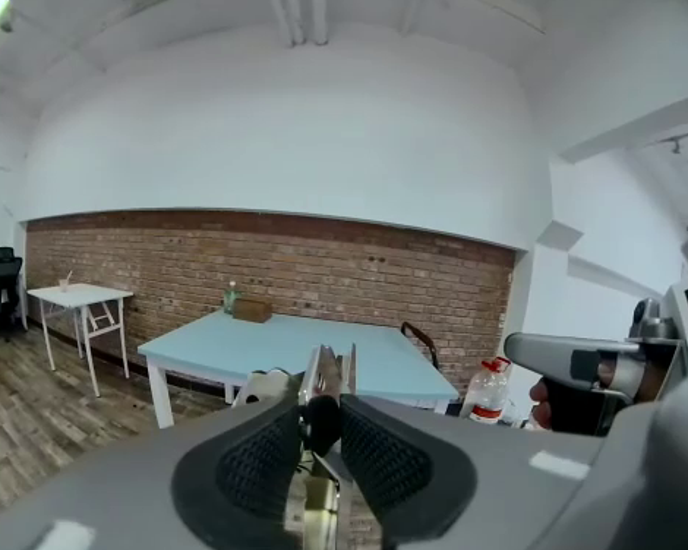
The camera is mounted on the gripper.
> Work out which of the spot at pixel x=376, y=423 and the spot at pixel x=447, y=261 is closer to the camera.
The spot at pixel x=376, y=423.
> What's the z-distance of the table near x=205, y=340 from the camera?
0.81 meters.
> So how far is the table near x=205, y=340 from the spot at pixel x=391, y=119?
1.62 meters.
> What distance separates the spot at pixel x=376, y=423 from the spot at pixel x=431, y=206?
1.42 meters.
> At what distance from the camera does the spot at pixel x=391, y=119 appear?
1.26 meters.
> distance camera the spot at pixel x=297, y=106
1.21 meters.
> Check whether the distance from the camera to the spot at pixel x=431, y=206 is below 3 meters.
Yes.
